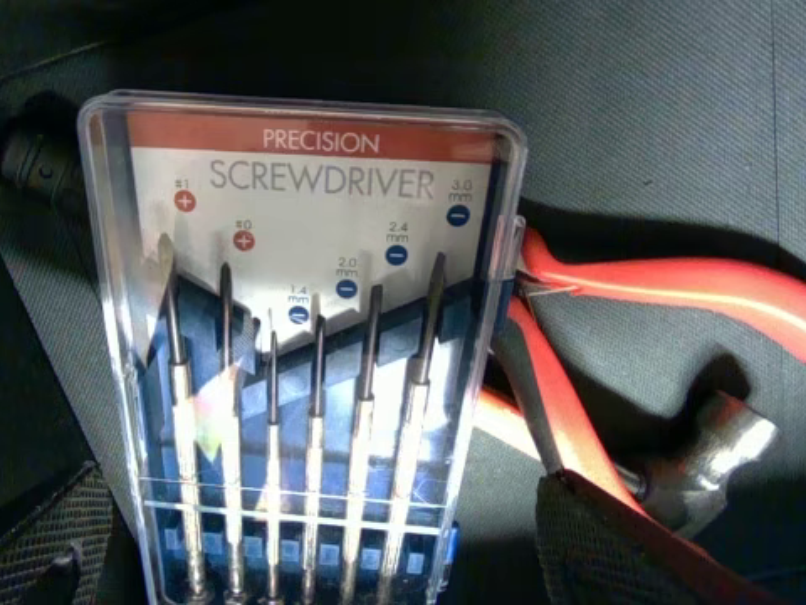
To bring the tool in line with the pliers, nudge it right.
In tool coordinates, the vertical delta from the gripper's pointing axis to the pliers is 1 in up.
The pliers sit 4 in from the camera.
